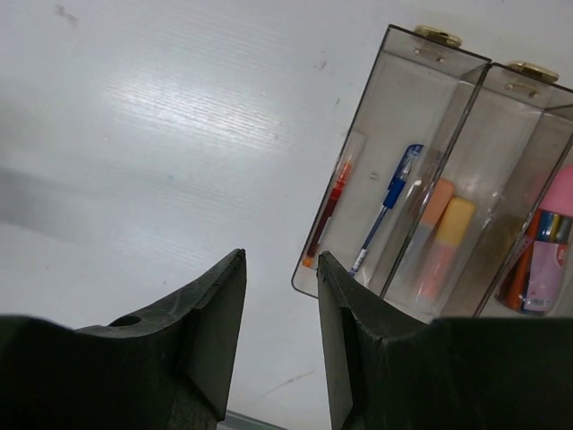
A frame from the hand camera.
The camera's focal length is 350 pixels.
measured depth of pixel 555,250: 0.290 m
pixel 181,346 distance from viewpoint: 0.068 m
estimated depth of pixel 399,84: 0.320 m
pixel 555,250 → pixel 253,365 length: 0.320 m
